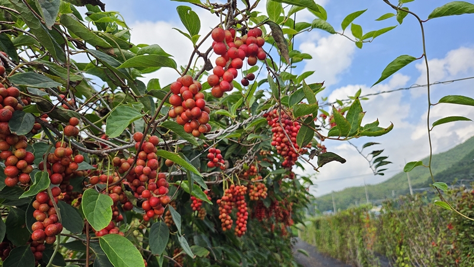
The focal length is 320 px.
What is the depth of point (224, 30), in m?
0.383
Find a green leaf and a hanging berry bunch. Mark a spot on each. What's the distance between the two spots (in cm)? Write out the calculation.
Green leaf: at (149, 62), depth: about 40.9 cm
Hanging berry bunch: at (189, 105), depth: about 37.6 cm
Gap in the image plane: about 8.1 cm
Depth gap = 40.9 - 37.6 = 3.3 cm
Total distance = sqrt(gap in the image plane^2 + depth gap^2) = sqrt(8.1^2 + 3.3^2) = 8.7 cm
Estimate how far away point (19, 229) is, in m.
0.501
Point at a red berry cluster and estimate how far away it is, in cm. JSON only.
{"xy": [44, 222], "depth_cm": 42.4}
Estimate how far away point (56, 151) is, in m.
0.459
